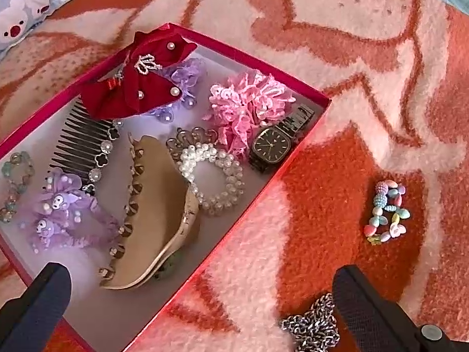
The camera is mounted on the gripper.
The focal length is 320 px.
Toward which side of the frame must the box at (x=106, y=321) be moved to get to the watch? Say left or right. right
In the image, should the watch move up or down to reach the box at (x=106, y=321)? down
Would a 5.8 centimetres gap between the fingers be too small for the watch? Nope.
